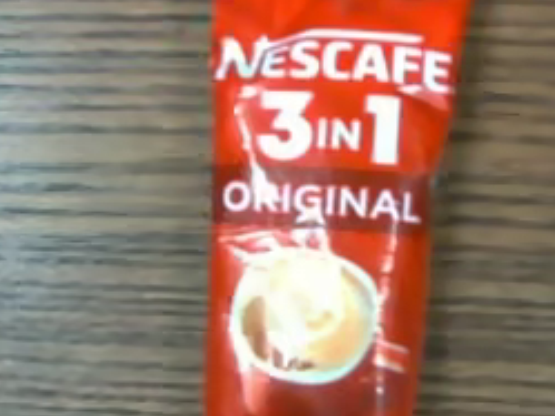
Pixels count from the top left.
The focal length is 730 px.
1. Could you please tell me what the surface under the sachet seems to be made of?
Wood, or a wood-look material
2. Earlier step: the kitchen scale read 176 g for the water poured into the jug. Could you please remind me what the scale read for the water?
176 g
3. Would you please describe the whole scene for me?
A shiny red Nescafe 3 in 1 Original sachet lies on a brown surface with a streaky wood grain. The sachet has white lettering, a darker band across it and a picture of a cup of coffee. The image is slightly blurry, and no other objects are in view.
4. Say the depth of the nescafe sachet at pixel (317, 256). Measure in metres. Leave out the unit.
0.086
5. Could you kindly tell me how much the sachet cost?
I can't tell what the sachet cost from this photo.
